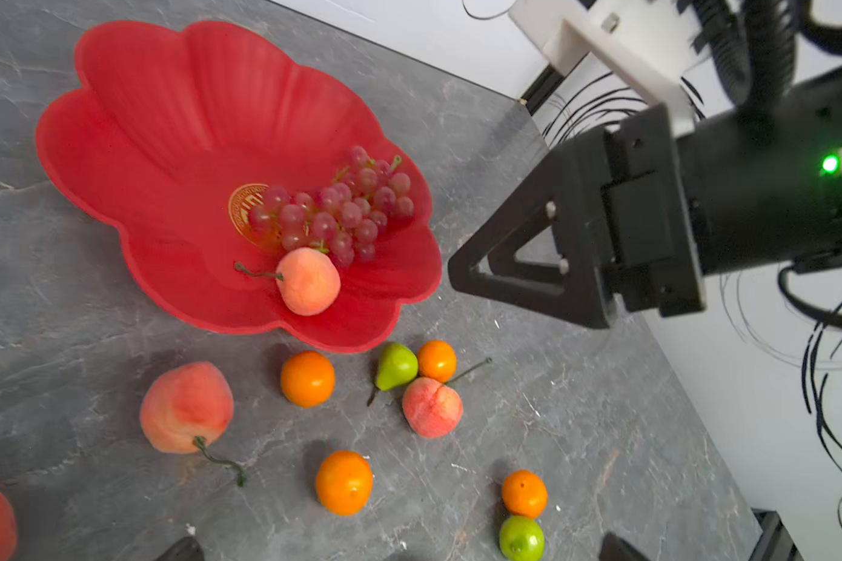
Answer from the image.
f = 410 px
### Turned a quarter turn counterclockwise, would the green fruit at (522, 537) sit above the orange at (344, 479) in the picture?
yes

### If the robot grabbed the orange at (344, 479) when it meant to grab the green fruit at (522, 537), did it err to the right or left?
left

